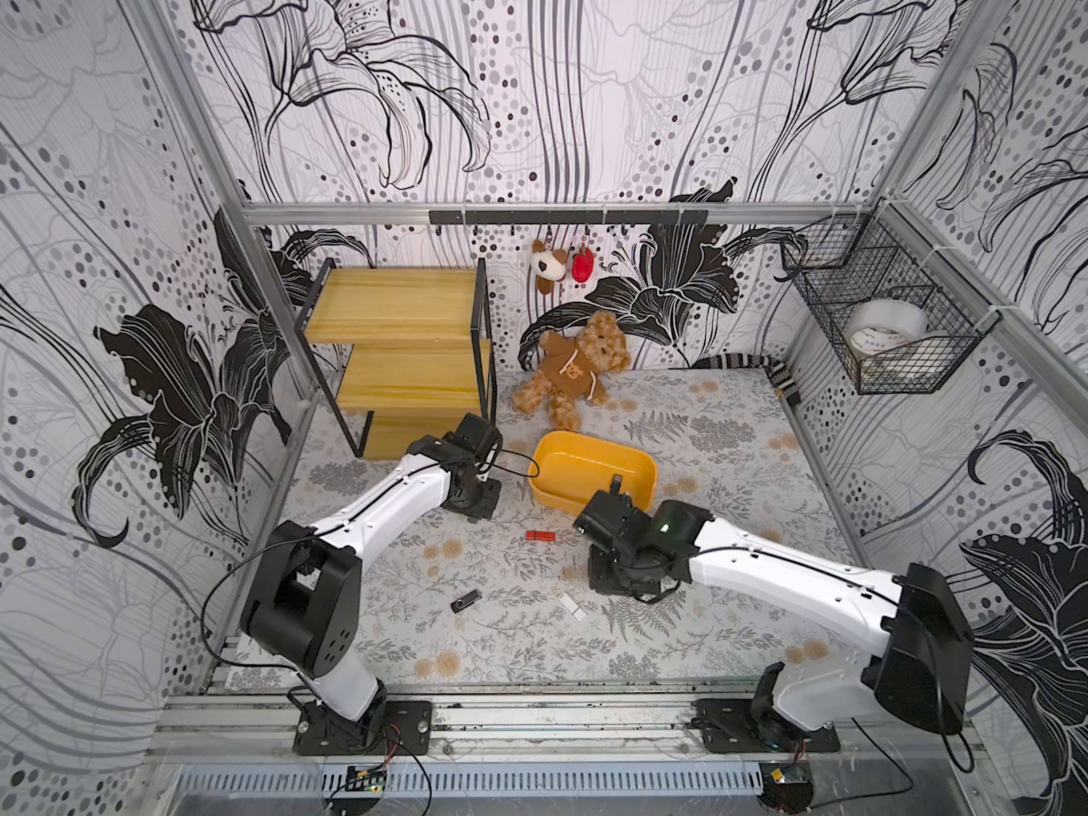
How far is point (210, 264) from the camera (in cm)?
87.3
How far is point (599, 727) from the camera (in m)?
0.762
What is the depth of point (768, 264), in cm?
105.5
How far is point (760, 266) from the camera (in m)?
1.058
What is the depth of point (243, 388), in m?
0.983
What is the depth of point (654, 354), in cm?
123.7
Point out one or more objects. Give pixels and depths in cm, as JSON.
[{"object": "black silver swivel usb drive", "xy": [473, 596], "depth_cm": 88.2}, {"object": "hanging red plush toy", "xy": [583, 263], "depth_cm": 96.0}, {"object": "small circuit board", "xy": [354, 778], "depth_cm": 72.8}, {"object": "white tape roll", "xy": [881, 324], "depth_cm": 72.9}, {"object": "hanging plush dog toy", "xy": [549, 266], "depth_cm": 96.2}, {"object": "black hook rail", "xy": [436, 217], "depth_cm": 91.9}]
